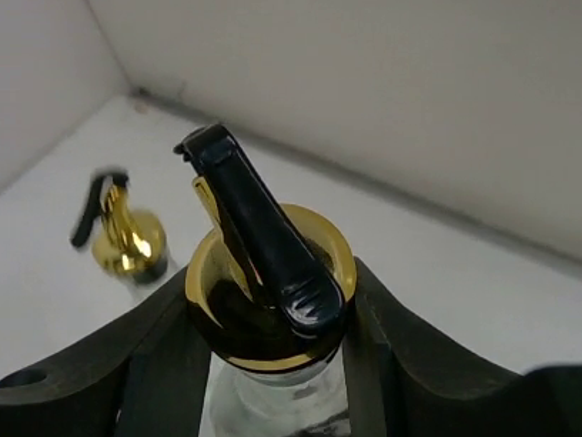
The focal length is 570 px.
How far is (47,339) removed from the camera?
554 millimetres

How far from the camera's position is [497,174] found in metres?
0.506

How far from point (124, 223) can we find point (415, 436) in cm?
22.8

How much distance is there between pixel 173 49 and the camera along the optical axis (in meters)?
0.667

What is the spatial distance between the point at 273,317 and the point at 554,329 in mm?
425

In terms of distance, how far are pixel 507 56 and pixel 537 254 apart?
19.7 centimetres

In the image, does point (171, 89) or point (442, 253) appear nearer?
point (442, 253)

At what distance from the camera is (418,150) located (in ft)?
1.787

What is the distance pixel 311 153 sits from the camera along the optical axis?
0.649m

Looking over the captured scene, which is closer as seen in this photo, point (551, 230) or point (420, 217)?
point (551, 230)

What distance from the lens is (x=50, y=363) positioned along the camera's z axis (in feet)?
0.271

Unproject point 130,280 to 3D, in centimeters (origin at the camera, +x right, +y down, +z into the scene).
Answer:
(-7.7, 3.0, 27.3)

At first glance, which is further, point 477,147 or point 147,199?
point 147,199

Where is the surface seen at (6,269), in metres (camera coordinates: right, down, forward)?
(-0.312, 0.055, 0.622)

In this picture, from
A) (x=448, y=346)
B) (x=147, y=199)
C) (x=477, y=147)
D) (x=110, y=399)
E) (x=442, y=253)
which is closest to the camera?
(x=110, y=399)

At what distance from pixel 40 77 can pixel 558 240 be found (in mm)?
623

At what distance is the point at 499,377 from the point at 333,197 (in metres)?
0.532

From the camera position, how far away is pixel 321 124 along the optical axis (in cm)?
60.3

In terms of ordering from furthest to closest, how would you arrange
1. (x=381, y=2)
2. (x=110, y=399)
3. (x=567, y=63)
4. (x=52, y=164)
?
(x=52, y=164) → (x=381, y=2) → (x=567, y=63) → (x=110, y=399)

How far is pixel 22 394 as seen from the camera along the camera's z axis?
63mm

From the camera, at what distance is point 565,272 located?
19.77 inches

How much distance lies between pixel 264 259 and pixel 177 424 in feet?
0.107

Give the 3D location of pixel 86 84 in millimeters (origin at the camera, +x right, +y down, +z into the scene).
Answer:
(-277, -181, 757)
